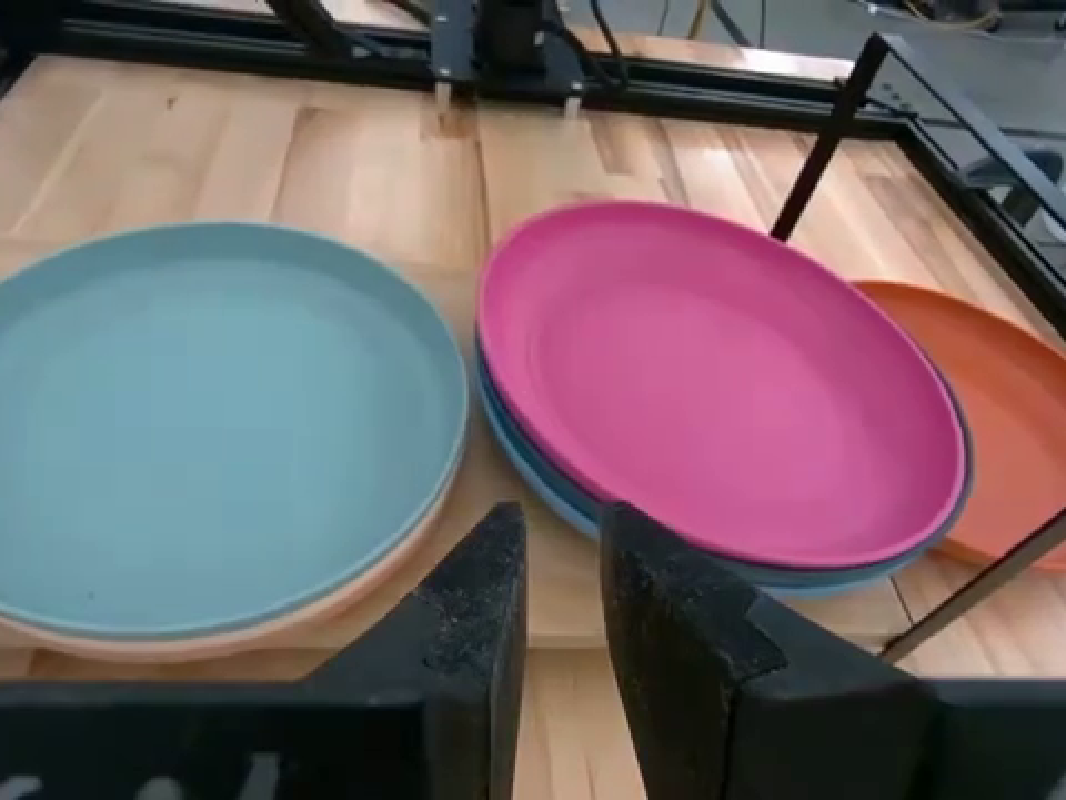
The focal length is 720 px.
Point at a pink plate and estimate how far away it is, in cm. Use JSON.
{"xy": [716, 385], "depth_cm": 31.9}
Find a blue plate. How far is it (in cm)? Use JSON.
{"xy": [574, 503], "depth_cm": 25.1}
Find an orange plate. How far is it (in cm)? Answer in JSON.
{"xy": [1056, 434], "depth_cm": 39.3}
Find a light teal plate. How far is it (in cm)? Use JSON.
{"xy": [178, 423], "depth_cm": 27.1}
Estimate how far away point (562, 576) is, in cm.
25.9
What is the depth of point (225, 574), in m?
0.226
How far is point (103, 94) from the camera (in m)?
0.514
